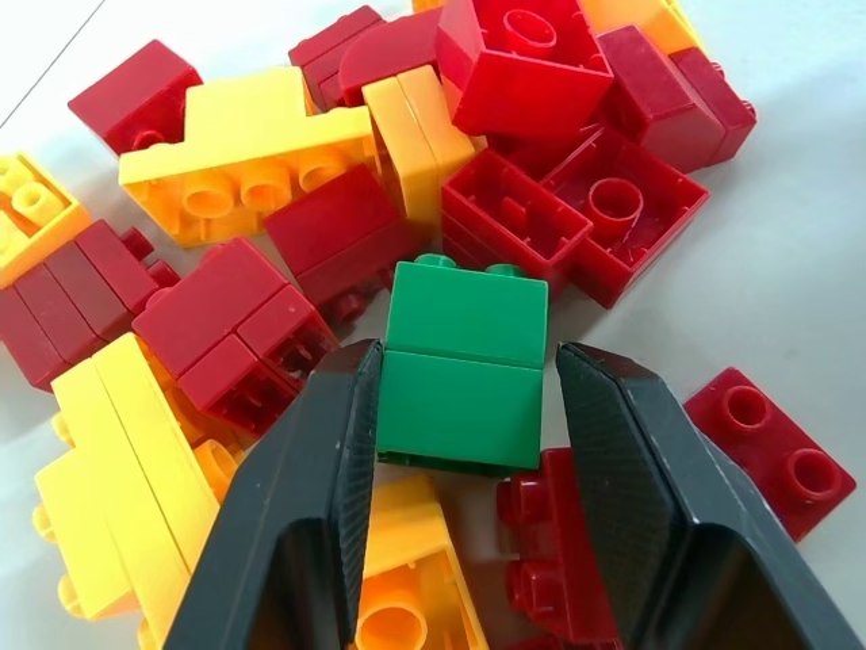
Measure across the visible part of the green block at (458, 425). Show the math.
Actual span ≈ 2.1 cm
Endpoints: (454, 462), (467, 360)
Apparent span = √((467 - 454)² + (462 - 360)²) = 103 px
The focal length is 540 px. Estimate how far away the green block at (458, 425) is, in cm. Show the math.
Distance from the camera = focal length · actual span / apparent span = 540 · 2.1 / 103 = 11.0 cm
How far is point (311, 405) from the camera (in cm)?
8.7
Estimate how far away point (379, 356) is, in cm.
11.2
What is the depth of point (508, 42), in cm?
10.7
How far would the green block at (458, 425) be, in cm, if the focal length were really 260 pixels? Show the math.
Distance from the camera = focal length · actual span / apparent span = 260 · 2.1 / 103 = 5.3 cm
